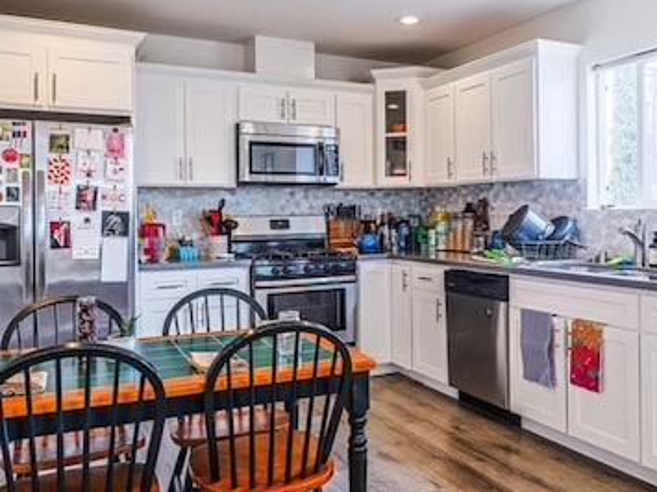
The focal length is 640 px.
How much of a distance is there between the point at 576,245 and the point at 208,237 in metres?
2.61

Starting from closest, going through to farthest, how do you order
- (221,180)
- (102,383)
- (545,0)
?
(102,383) < (545,0) < (221,180)

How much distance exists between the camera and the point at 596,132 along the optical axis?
3.97m

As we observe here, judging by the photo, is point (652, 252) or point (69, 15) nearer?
point (652, 252)

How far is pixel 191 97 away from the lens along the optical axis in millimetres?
4595

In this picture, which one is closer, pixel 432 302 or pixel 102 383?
pixel 102 383

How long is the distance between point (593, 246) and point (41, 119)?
3.38 meters

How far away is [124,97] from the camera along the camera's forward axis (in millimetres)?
4063

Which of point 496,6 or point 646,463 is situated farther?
point 496,6

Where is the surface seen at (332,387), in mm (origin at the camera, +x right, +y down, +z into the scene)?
(15, 454, 2094)

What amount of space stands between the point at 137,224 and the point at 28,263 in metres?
0.85

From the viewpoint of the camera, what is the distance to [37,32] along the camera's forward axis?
3851 millimetres

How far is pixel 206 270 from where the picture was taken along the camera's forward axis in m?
4.35

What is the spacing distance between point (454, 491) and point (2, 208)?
277 cm

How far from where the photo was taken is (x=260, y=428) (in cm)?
242

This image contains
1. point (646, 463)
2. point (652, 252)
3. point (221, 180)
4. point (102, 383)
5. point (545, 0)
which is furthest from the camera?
point (221, 180)

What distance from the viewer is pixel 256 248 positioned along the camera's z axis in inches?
198

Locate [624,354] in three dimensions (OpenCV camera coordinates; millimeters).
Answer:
(1369, 499, 2909)

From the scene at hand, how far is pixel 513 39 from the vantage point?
459 centimetres

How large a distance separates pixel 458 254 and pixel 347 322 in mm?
961

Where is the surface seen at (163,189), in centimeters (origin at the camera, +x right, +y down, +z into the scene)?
(-120, -42, 482)

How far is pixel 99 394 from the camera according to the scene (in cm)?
186

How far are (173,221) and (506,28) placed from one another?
284 centimetres
